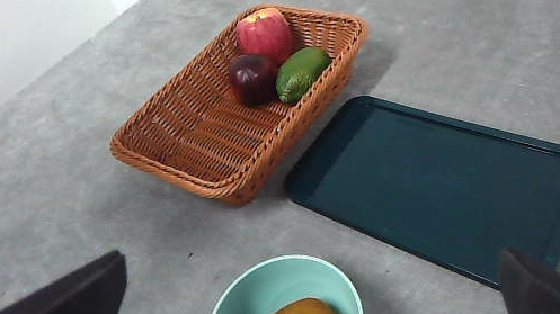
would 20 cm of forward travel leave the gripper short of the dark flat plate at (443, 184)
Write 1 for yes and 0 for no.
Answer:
1
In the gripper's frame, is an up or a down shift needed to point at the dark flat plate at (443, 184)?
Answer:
down
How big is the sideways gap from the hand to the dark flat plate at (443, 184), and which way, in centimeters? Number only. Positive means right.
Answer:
12.7
